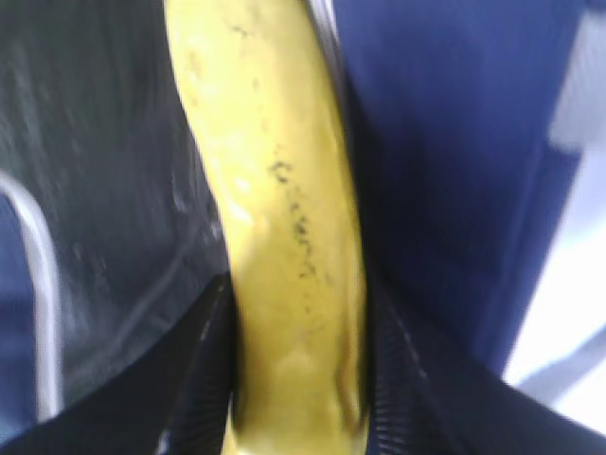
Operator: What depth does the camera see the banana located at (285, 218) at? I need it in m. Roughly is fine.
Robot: 0.09 m.
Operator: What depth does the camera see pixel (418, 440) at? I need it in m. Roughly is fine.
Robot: 0.08 m.
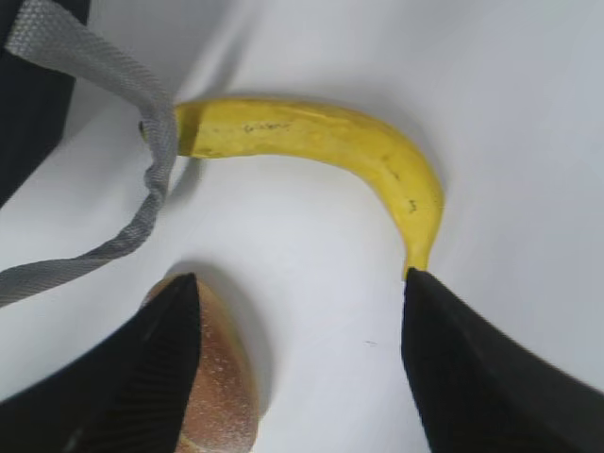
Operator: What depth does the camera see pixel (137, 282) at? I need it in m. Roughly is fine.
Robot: 0.35 m.
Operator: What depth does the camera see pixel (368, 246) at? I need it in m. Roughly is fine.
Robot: 0.30 m.
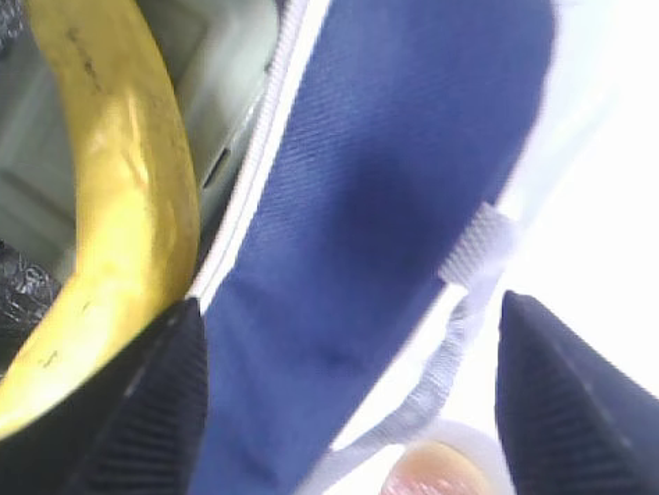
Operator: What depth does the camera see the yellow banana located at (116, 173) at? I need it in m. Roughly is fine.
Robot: 0.23 m.
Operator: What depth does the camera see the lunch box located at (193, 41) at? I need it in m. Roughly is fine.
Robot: 0.26 m.
